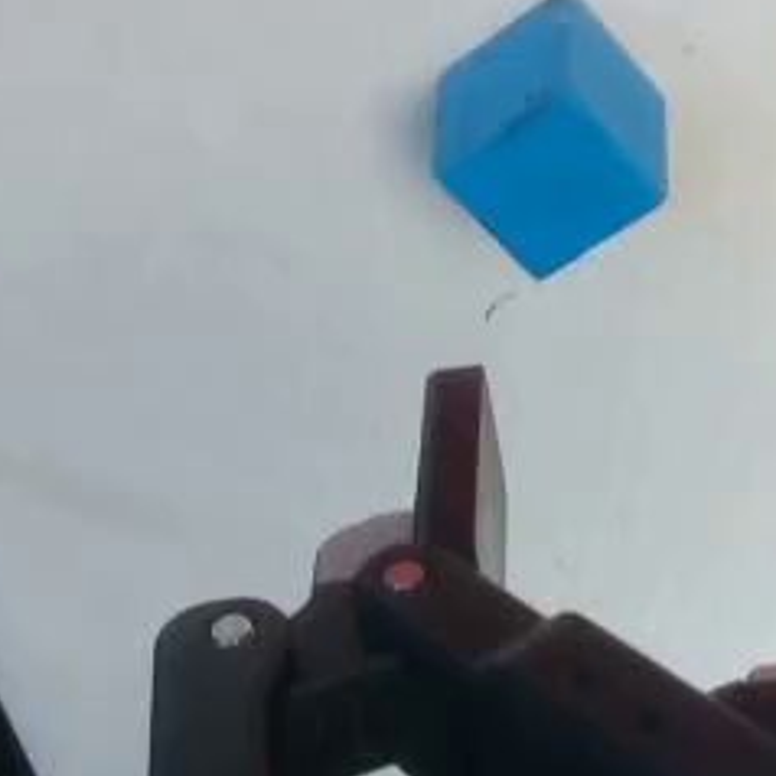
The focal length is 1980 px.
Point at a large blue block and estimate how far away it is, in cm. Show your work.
Pixel: (552, 132)
Endpoints: (482, 40), (615, 234)
Apparent size = √((615 - 482)² + (234 - 40)²) = 235 px
Physical size ≈ 6.7 cm
Distance from the camera = focal length × physical size / apparent size = 1980 × 6.7 / 235 = 56.5 cm
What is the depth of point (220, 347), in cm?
67.4
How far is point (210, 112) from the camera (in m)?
0.60
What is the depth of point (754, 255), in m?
0.64
